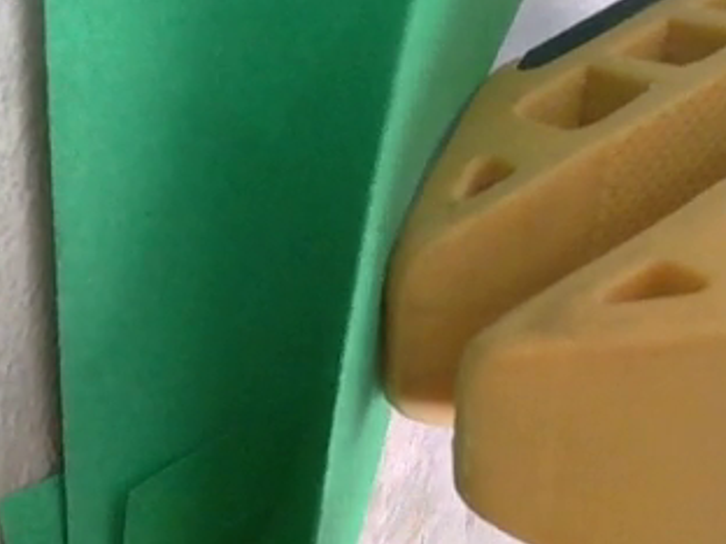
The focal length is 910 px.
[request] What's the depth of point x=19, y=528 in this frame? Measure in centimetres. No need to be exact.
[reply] It's roughly 6 centimetres from the lens.
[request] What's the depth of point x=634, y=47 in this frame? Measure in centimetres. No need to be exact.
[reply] It's roughly 9 centimetres from the lens.
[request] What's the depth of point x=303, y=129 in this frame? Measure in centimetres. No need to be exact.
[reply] It's roughly 8 centimetres from the lens.
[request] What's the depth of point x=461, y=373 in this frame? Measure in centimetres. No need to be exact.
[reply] It's roughly 7 centimetres from the lens.
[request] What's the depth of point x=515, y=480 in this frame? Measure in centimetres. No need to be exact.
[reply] It's roughly 6 centimetres from the lens.
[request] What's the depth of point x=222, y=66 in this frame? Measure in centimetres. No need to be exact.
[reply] It's roughly 7 centimetres from the lens.
